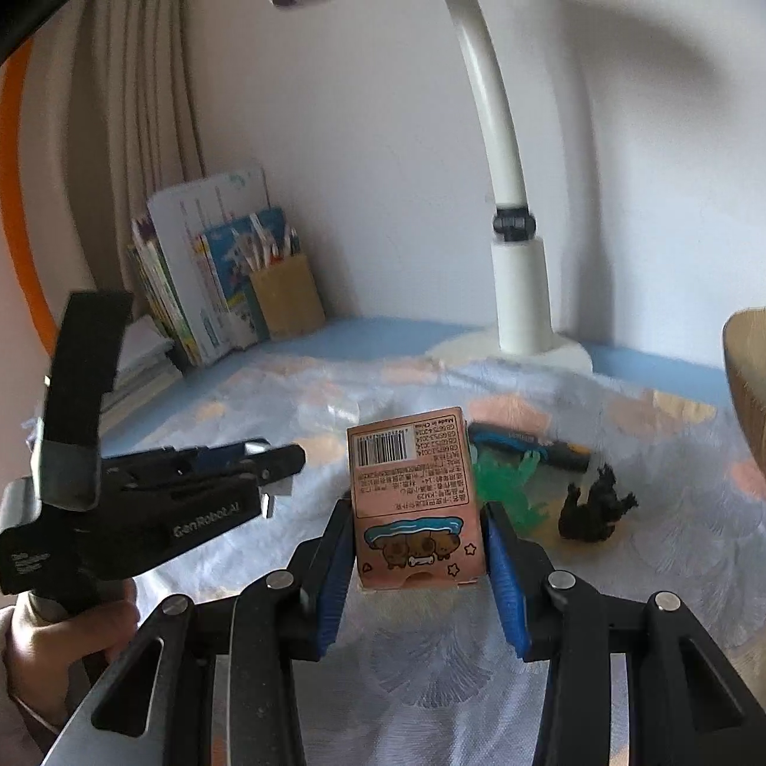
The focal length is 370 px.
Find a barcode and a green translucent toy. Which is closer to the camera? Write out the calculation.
Barcode: pixel (385, 448), depth ≈ 13.3 cm
Green translucent toy: pixel (503, 484), depth ≈ 18.9 cm
Depths: 13.3 < 18.9
Closer: barcode
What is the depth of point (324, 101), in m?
0.381
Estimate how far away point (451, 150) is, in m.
0.335
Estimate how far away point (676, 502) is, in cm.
16.8
